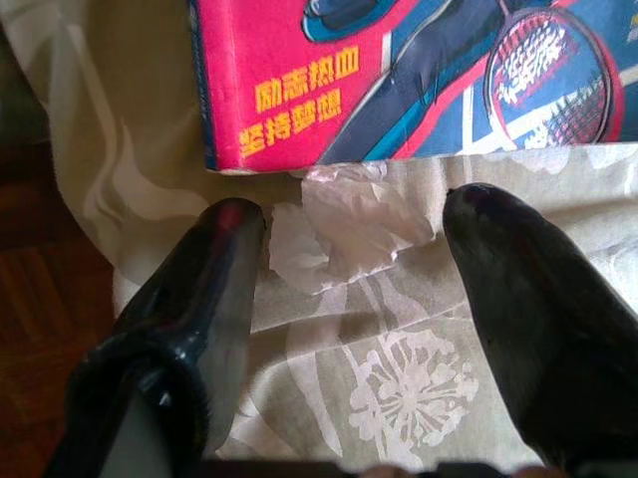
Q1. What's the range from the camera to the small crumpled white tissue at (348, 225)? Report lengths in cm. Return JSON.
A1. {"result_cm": 10.5}

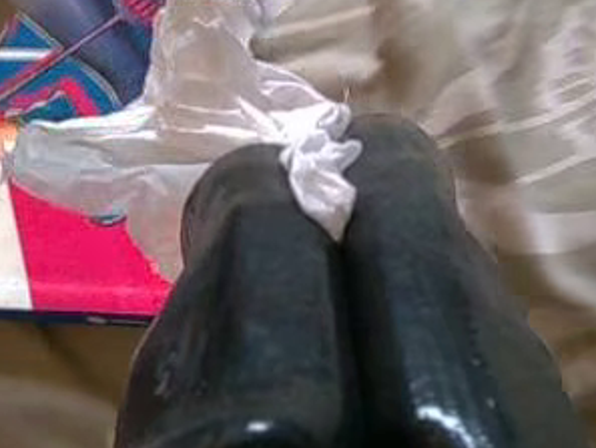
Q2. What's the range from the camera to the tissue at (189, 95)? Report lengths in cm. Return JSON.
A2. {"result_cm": 10.6}

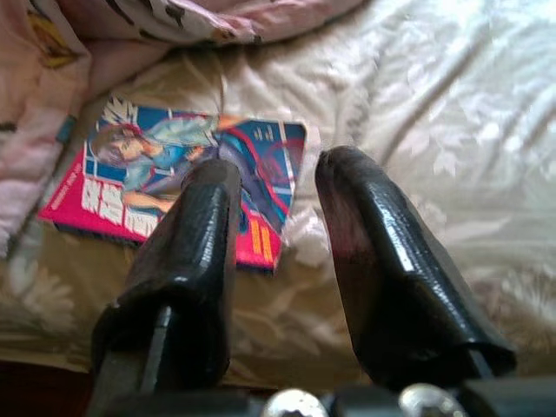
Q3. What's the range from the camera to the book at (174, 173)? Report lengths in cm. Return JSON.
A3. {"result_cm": 33.6}

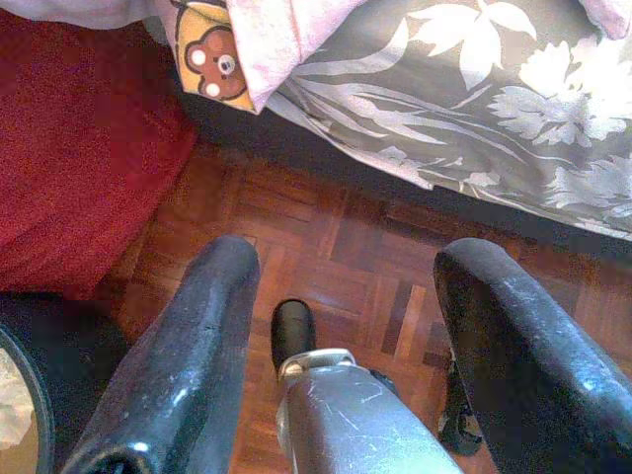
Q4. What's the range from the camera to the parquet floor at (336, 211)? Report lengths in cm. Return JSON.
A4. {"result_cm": 68.9}

